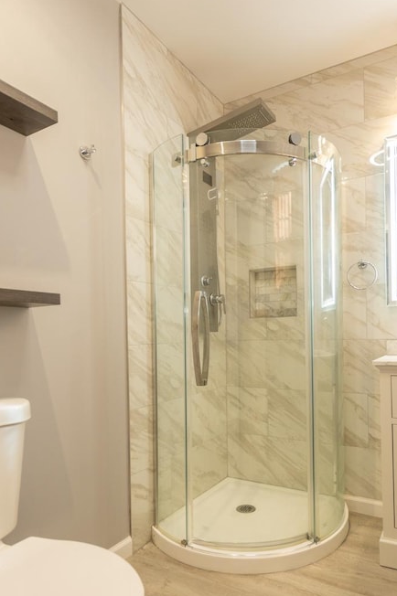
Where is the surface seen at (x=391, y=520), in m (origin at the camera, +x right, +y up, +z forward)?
(0.83, -0.97, 1.71)

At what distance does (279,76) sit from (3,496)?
262 cm

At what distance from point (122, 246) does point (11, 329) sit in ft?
2.21

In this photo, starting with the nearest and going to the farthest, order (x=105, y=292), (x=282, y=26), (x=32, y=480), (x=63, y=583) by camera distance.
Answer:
(x=63, y=583) < (x=32, y=480) < (x=105, y=292) < (x=282, y=26)

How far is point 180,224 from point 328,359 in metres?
1.00

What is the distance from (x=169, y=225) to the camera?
215 cm

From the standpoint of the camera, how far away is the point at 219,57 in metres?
2.51

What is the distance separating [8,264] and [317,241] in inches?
53.3

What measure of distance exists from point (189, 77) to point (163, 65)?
0.90 feet

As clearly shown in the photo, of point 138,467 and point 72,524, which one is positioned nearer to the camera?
point 72,524

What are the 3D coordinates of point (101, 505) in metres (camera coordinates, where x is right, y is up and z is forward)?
(-0.41, -0.89, 1.78)

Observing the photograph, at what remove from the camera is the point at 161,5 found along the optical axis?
2155mm

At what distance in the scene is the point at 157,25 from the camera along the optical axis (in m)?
2.28

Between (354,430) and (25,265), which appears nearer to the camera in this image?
(25,265)

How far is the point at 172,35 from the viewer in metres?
2.34

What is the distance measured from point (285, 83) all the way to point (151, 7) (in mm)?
947

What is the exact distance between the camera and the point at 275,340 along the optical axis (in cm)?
224

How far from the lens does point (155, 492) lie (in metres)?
2.06

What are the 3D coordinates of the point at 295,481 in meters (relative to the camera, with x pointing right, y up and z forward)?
(0.50, -0.94, 2.07)

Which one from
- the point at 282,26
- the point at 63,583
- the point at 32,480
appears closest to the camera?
the point at 63,583

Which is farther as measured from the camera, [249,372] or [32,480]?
[249,372]

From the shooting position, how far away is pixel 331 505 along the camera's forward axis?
1991mm

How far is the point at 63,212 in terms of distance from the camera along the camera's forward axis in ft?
5.70
